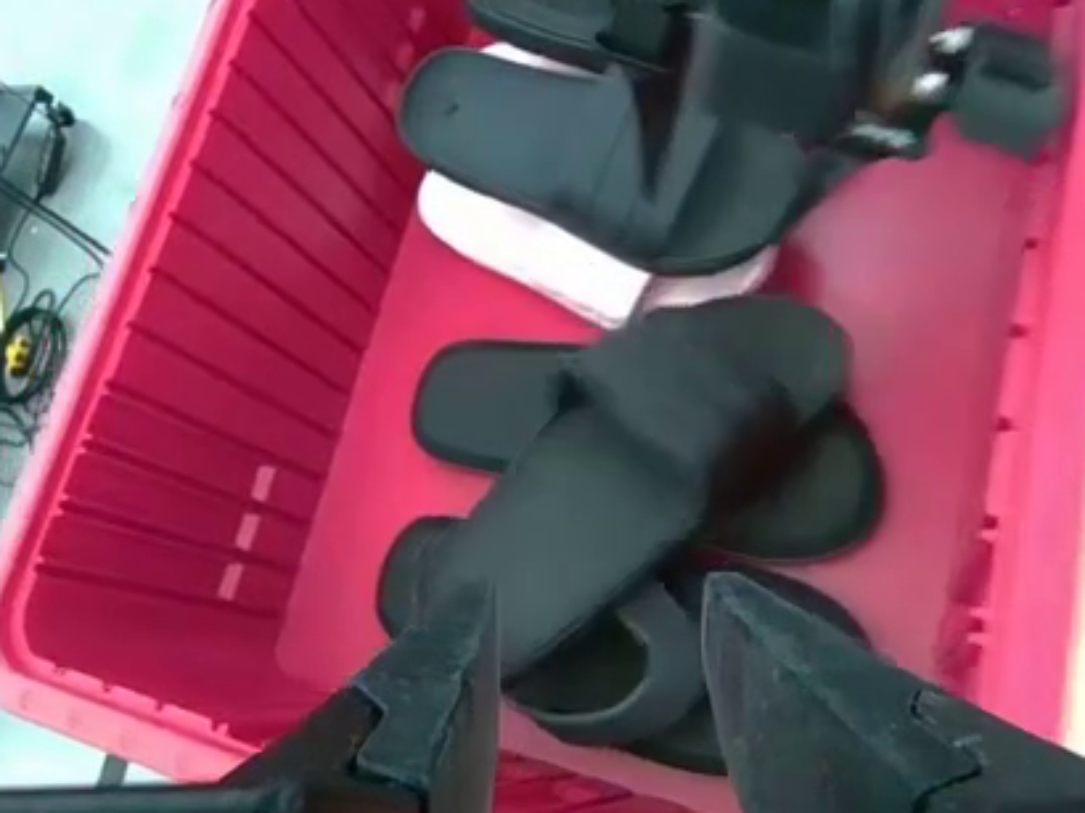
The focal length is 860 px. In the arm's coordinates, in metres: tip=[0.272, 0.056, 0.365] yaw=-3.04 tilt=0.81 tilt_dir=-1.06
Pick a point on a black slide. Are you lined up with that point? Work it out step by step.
Black slide: at (684, 221)
Going straight down, the gripper lands at: (834, 742)
Gap right in the image: about -0.037 m
Gap up in the image: about 0.262 m
Image right, in the arm's axes = (cos(yaw), sin(yaw)) = (cos(-3.04), sin(-3.04)) = (-0.995, -0.101)
Image up, in the arm's axes = (-sin(yaw), cos(yaw)) = (0.101, -0.995)
Move = gap right * image right + gap up * image up = -0.037 * (-0.995, -0.101) + 0.262 * (0.101, -0.995) = (0.063, -0.257) m
New position = tip + move = (0.272, 0.056) + (0.063, -0.257) = (0.335, -0.201) m
Length of the move = sqrt(0.063^2 + (-0.257)^2) = 0.265 m
Lined up (within 0.02 m)? 0.265 >= 0.02, so no
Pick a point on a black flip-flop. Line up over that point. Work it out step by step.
Black flip-flop: at (665, 443)
Going straight down, the gripper lands at: (834, 742)
Gap right in the image: about -0.053 m
Gap up in the image: about 0.132 m
Image right, in the arm's axes = (cos(yaw), sin(yaw)) = (cos(-3.04), sin(-3.04)) = (-0.995, -0.101)
Image up, in the arm's axes = (-sin(yaw), cos(yaw)) = (0.101, -0.995)
Move = gap right * image right + gap up * image up = -0.053 * (-0.995, -0.101) + 0.132 * (0.101, -0.995) = (0.066, -0.126) m
New position = tip + move = (0.272, 0.056) + (0.066, -0.126) = (0.338, -0.070) m
Length of the move = sqrt(0.066^2 + (-0.126)^2) = 0.142 m
Lined up already (within 0.02 m)? 0.142 >= 0.02, so no
